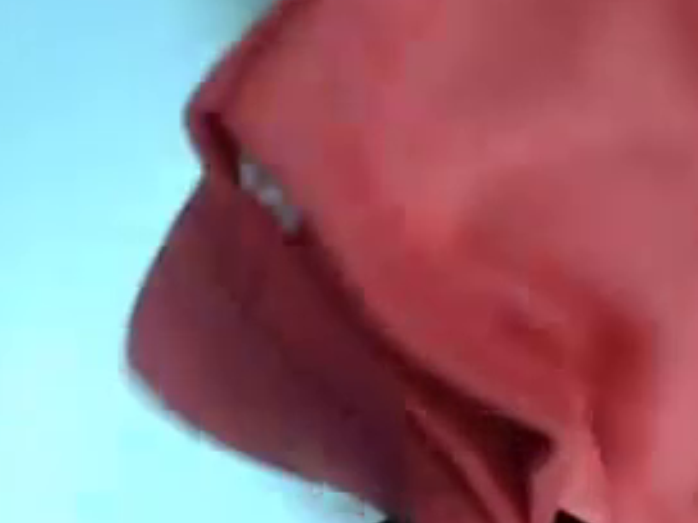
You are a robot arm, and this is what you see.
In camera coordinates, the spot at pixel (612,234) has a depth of 14 cm.
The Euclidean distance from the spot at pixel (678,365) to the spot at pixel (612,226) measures 2 cm.
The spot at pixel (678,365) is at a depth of 14 cm.
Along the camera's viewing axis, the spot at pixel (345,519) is 16 cm out.
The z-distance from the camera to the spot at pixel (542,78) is 13 cm.
